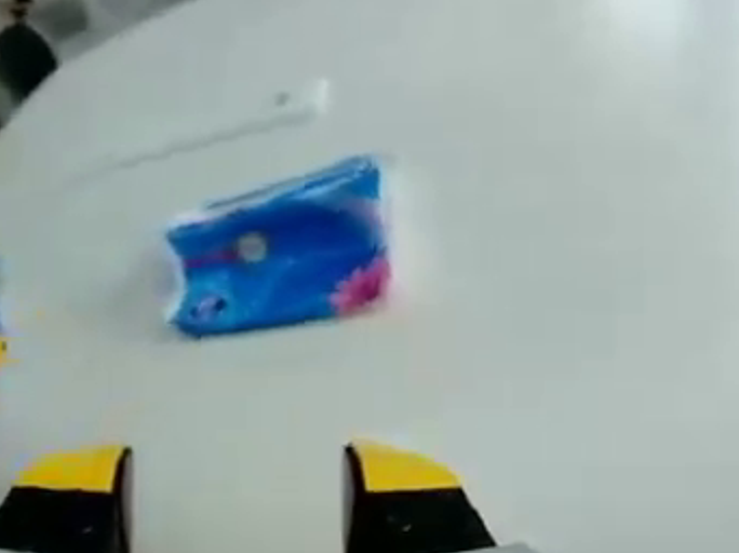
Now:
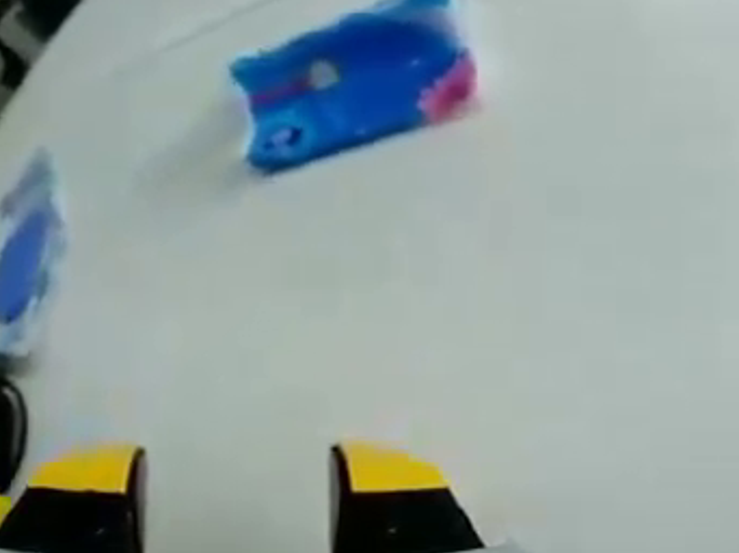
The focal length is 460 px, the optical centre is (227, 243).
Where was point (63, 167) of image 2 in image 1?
[9, 271]
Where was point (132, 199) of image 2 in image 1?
[69, 327]
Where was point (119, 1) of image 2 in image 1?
[85, 91]
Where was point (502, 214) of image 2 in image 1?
[387, 418]
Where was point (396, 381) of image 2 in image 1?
[275, 548]
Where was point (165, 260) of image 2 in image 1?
[93, 398]
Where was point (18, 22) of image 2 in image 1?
out of view
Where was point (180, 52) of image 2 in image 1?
[131, 174]
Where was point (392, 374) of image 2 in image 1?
[272, 542]
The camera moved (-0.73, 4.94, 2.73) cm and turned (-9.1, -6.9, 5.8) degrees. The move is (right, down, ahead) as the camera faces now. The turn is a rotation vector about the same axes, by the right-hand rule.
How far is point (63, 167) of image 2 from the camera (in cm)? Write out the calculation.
Same point in image 1: (9, 271)
Lens distortion: too large to triangulate
Depth ≈ 43.2 cm
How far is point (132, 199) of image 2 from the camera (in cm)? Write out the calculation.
Same point in image 1: (69, 327)
Lens distortion: too large to triangulate
Depth ≈ 31.4 cm
